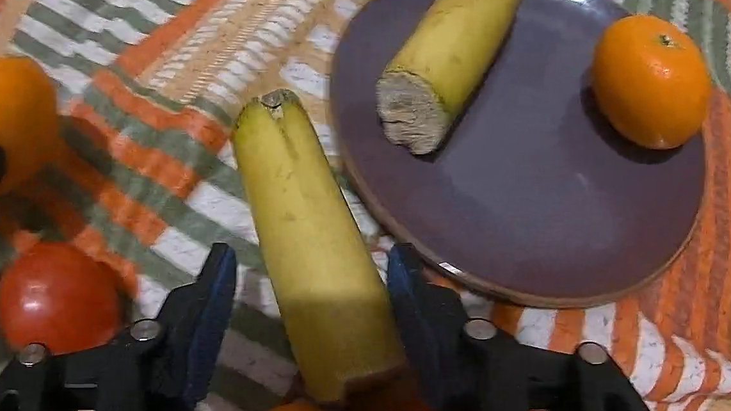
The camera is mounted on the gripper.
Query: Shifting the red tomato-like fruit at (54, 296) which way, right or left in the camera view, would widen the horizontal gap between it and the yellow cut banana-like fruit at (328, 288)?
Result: left
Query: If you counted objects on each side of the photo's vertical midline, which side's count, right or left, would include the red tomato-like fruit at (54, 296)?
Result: left
